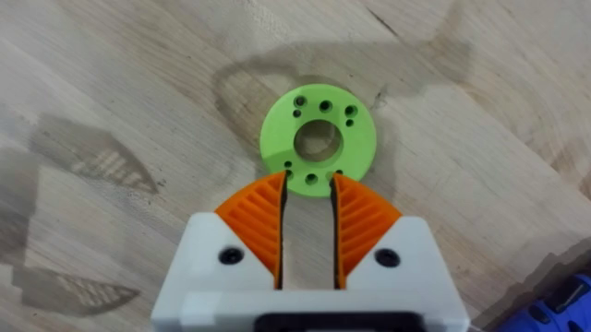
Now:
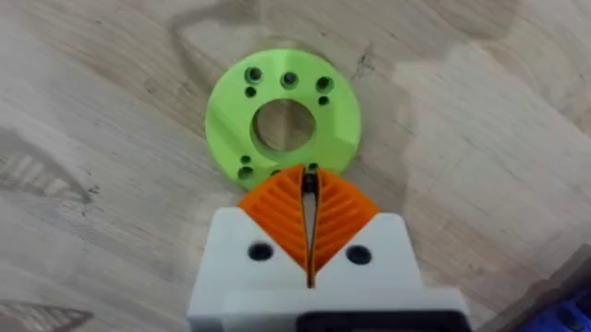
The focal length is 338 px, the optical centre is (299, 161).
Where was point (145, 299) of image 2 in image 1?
hidden
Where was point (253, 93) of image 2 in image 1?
[298, 114]
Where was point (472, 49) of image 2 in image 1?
[459, 93]
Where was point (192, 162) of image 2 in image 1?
[242, 166]
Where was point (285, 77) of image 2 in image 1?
[322, 104]
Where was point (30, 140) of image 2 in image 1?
[120, 140]
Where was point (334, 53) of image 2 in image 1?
[358, 89]
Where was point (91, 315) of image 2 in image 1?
[138, 294]
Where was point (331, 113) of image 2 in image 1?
[354, 133]
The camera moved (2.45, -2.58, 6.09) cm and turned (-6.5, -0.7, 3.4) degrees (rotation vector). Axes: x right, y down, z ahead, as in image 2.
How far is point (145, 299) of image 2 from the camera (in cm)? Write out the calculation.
Match in image 1: hidden, so can't triangulate
Depth ≈ 25.7 cm
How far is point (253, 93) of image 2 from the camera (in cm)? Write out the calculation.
Match in image 1: (298, 114)
Lens distortion: small
Without the rotation = (298, 114) rotated by (6.5, 0.7, -3.4) degrees = (298, 74)
Shift in x = 298 − 253 = 45 px
Pixels from centre = 298 − 299 = -1 px
Depth = (focal length × move right − pixels from centre × move ahead) / shift = (338 × 2.45 − (-1) × 6.09) / 45 = (828.1 − (-6.09)) / 45 = 834.19 / 45 = 18.5 cm
